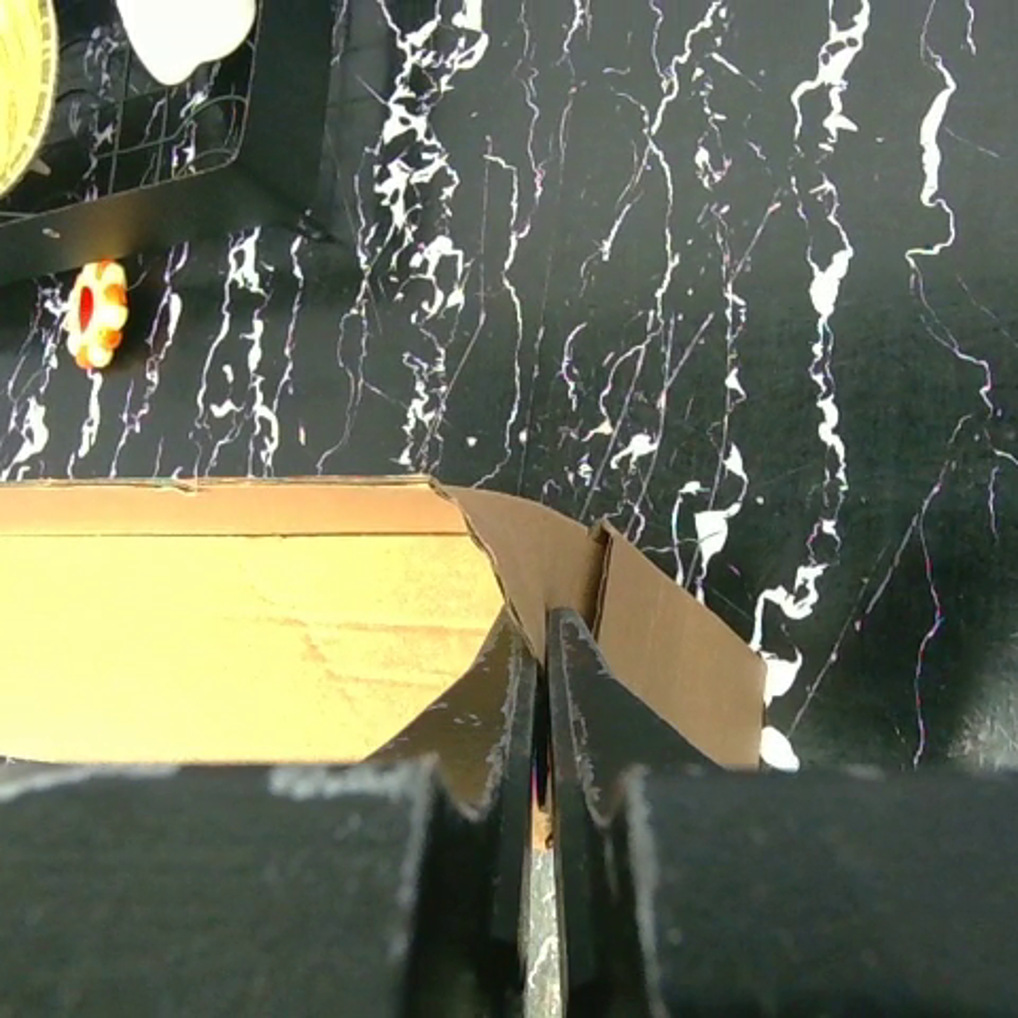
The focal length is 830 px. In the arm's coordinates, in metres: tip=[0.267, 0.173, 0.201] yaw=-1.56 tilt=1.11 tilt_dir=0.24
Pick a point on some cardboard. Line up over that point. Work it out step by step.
Cardboard: pixel (56, 620)
Going straight down, the gripper lands at: (759, 652)
Offset right in the image ≈ -0.149 m
Offset up in the image ≈ 0.007 m
Image right, in the arm's axes = (cos(yaw), sin(yaw)) = (cos(-1.56), sin(-1.56)) = (0.011, -1.000)
Image up, in the arm's axes = (-sin(yaw), cos(yaw)) = (1.000, 0.011)
Move = offset right × image right + offset up × image up = -0.149 × (0.011, -1.000) + 0.007 × (1.000, 0.011) = (0.005, 0.149) m
New position = tip + move = (0.267, 0.173) + (0.005, 0.149) = (0.272, 0.322) m
Distance to move = √(0.005² + 0.149²) = 0.149 m
Lined up before moving (within 0.02 m)? 0.149 ≥ 0.02, so no
